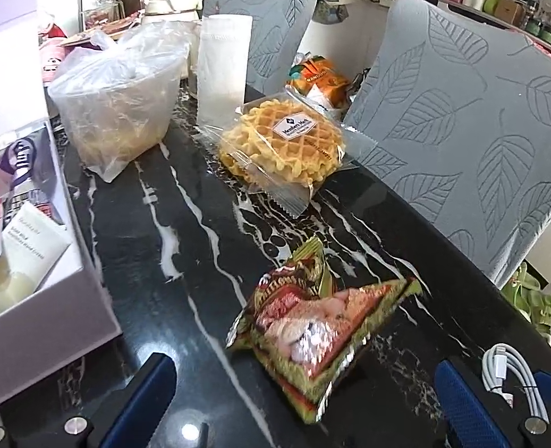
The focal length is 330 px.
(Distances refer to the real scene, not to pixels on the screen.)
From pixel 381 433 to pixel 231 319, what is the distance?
0.352ft

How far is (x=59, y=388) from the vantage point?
137mm

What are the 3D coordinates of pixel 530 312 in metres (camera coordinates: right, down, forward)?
(1.088, 0.347, 1.043)

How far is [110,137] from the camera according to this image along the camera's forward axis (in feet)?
0.85

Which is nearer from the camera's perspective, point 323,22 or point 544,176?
point 544,176

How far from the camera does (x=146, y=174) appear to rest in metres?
0.28

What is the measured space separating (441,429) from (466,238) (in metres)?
0.36

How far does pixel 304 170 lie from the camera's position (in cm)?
24.2

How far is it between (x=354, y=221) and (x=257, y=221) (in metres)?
0.08

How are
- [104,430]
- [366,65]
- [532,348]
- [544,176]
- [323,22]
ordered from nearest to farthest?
1. [104,430]
2. [532,348]
3. [544,176]
4. [323,22]
5. [366,65]

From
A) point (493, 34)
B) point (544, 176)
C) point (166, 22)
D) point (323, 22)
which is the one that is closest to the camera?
point (166, 22)

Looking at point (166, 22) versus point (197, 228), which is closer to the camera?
point (197, 228)

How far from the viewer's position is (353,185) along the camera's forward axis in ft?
0.98

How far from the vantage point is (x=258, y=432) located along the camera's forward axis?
13.6 centimetres

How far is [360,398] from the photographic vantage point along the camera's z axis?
15.3 cm

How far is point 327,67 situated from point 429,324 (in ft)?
6.73

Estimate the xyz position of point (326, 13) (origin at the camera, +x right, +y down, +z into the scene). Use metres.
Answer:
(0.285, -1.343, 1.730)

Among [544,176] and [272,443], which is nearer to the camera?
[272,443]

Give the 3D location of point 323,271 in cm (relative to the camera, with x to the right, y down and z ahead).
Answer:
(2.7, 2.7, 18.3)

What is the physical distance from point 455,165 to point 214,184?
0.36m

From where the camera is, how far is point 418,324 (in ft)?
0.63

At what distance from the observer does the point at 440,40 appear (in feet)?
1.45

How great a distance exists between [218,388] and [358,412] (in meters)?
0.07
